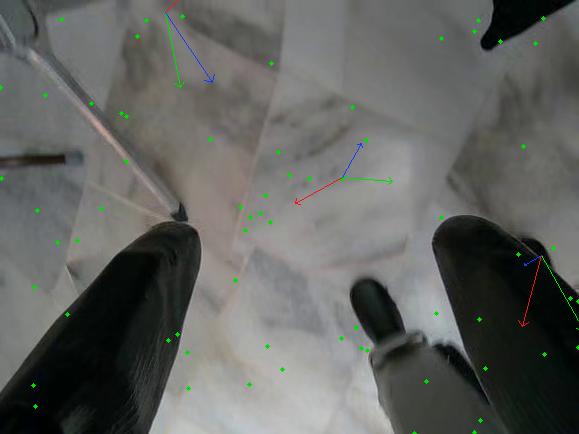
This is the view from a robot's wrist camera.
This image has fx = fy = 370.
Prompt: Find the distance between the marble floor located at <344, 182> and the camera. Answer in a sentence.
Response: The marble floor located at <344, 182> has a depth from the camera of 26 inches.

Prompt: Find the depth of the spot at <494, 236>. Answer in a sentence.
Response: Seen from the camera, the spot at <494, 236> lies at a depth of 3 inches.

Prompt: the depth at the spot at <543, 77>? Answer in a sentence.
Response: Seen from the camera, the spot at <543, 77> lies at a depth of 25 inches.

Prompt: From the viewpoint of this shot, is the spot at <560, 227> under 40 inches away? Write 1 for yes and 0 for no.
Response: 1

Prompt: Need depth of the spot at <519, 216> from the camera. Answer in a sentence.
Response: The spot at <519, 216> has a depth from the camera of 25 inches.

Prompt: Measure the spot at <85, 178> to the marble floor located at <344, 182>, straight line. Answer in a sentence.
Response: distance from the spot at <85, 178> to the marble floor located at <344, 182> is roughly 20 inches

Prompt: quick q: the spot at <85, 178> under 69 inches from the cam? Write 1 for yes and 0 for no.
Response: 1

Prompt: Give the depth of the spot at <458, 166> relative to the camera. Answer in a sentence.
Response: Relative to the camera, the spot at <458, 166> sits at a depth of 25 inches.

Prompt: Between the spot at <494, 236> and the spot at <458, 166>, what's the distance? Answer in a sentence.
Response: The distance from the spot at <494, 236> to the spot at <458, 166> is 24 inches.

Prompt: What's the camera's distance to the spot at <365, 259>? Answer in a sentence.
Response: The spot at <365, 259> sits 26 inches from the camera.

